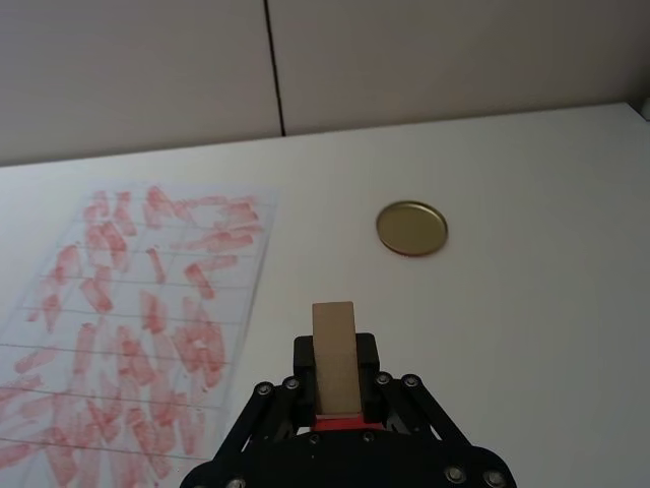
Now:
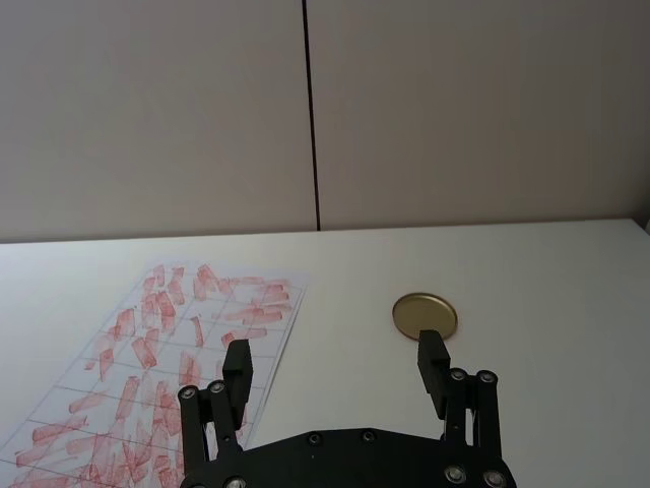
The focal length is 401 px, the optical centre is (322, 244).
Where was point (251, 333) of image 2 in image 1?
[219, 262]
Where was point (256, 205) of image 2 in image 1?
[207, 110]
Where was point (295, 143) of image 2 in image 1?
[246, 27]
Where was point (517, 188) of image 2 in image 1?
[508, 73]
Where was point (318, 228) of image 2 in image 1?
[283, 133]
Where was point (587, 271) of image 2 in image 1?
[580, 166]
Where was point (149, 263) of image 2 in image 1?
[87, 189]
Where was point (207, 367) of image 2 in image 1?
[174, 305]
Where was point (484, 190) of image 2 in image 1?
[472, 78]
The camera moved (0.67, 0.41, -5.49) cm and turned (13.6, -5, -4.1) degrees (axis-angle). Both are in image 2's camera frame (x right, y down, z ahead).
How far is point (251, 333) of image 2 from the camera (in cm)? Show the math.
In image 1: (219, 262)
Lens distortion: small
Corrected for the turn = (219, 262) rotated by (-13.6, 5, 4.1) degrees = (248, 352)
Parallax in y = 352 - 333 = 19 px
Pixels from centre = 352 - 244 = 108 px
Depth = (focal length * move down - pixels from centre * move ahead) / parallax = (401 * 0.41 - 108 * (-5.49)) / 19 = (164.41 - (-592.92)) / 19 = 757.33 / 19 = 39.9 cm
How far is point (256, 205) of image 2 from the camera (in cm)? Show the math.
In image 1: (207, 110)
Lens distortion: small
Corrected for the turn = (207, 110) rotated by (-13.6, 5, 4.1) degrees = (255, 205)
Parallax in x = 255 - 256 = -1 px, too small to triangulate
Estimated depth: about 52.9 cm
